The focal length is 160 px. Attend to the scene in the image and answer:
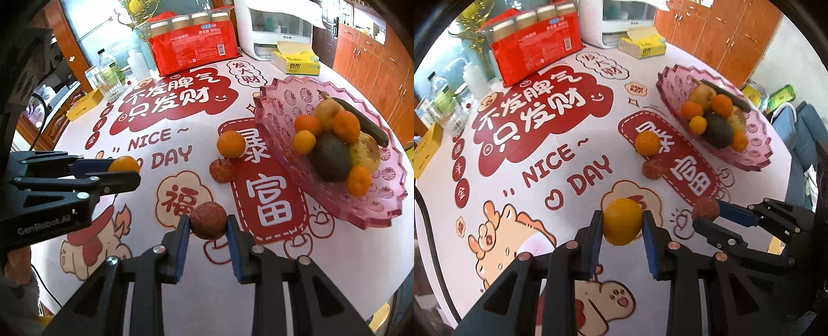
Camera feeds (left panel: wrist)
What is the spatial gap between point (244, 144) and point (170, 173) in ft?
0.374

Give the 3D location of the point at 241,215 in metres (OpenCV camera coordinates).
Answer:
(0.040, 0.045, 0.182)

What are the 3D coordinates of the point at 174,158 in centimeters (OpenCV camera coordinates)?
(-5.1, -3.0, 24.2)

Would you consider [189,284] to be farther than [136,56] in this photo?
No

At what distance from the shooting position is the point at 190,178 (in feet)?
0.720

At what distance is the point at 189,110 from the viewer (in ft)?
0.988

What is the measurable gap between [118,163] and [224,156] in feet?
0.446

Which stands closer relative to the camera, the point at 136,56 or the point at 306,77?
the point at 306,77

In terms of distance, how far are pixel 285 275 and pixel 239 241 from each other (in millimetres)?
34

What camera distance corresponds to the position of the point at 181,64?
398 millimetres

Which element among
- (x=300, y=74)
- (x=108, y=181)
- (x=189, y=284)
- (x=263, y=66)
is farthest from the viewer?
(x=263, y=66)

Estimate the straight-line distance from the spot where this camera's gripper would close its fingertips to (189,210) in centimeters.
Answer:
7.1

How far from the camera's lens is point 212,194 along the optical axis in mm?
202

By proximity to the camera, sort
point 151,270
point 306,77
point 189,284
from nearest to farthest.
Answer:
1. point 151,270
2. point 189,284
3. point 306,77

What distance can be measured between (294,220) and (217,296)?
4.97 inches

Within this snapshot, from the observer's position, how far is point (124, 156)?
5.22 inches

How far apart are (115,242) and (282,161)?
0.236m

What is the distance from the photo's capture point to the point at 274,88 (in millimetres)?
200

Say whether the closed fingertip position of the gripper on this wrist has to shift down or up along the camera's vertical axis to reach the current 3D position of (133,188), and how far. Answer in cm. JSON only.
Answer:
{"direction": "up", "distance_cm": 2.7}

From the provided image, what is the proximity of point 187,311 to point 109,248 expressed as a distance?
141 millimetres

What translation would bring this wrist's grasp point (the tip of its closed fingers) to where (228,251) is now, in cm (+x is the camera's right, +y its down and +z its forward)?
(2.3, 4.6, 3.5)

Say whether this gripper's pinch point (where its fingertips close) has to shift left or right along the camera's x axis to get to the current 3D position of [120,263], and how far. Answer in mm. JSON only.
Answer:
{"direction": "left", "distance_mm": 45}

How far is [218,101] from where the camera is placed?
0.300 metres

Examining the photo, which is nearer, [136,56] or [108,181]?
[108,181]

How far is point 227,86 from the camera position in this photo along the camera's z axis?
12.98 inches

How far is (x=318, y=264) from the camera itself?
5.18 inches

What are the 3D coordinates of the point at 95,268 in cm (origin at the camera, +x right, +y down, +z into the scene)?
(-17.3, 14.0, 16.9)
